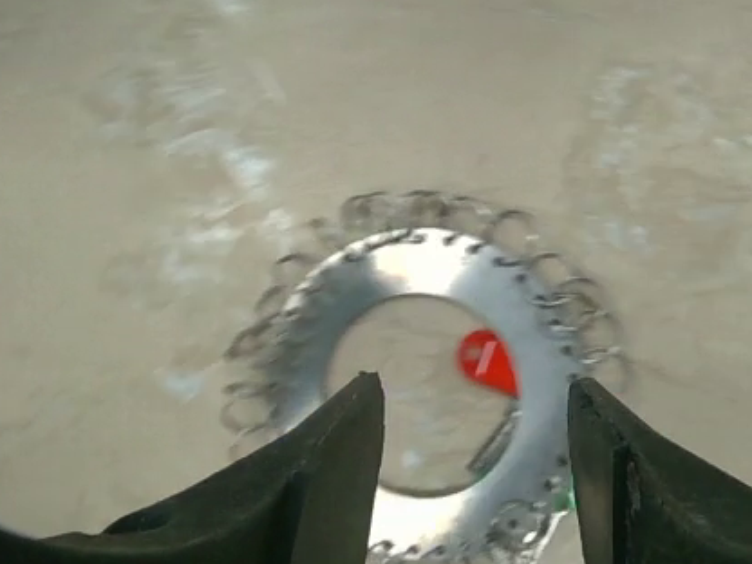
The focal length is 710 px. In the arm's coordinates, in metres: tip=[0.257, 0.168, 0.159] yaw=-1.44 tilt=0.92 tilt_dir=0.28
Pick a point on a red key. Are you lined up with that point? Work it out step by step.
Red key: at (483, 358)
Where the gripper would land, going straight down: (545, 363)
Offset right in the image ≈ -0.025 m
Offset up in the image ≈ 0.002 m
Image right, in the arm's axes = (cos(yaw), sin(yaw)) = (cos(-1.44), sin(-1.44)) = (0.130, -0.991)
Image up, in the arm's axes = (-sin(yaw), cos(yaw)) = (0.991, 0.130)
Move = offset right * image right + offset up * image up = -0.025 * (0.130, -0.991) + 0.002 * (0.991, 0.130) = (-0.001, 0.025) m
Target = tip + move = (0.257, 0.168) + (-0.001, 0.025) = (0.256, 0.193) m
Distance to move = sqrt((-0.001)^2 + 0.025^2) = 0.025 m
Lined up (within 0.02 m)? 0.025 >= 0.02, so no
